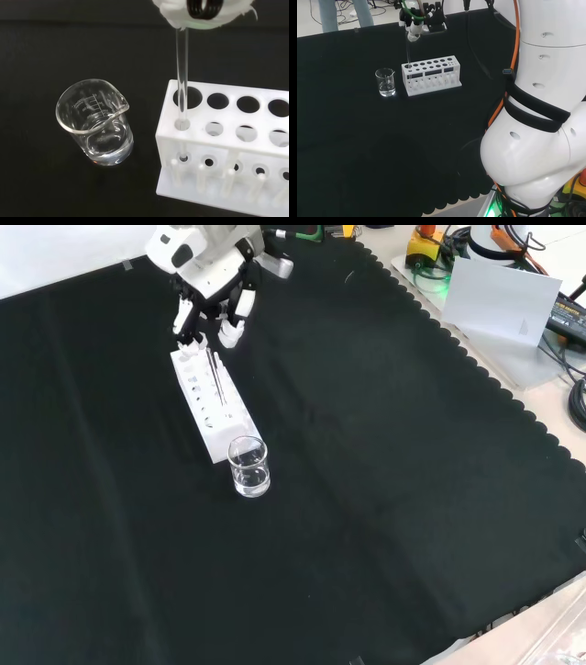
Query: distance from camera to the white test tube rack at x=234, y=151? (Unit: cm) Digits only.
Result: 25.4
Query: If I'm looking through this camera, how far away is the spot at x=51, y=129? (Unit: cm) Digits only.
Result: 39.1
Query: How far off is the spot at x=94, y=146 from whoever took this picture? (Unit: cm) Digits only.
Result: 29.7
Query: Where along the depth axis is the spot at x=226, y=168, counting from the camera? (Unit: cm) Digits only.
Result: 28.9
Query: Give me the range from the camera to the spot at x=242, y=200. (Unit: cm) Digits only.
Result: 30.5
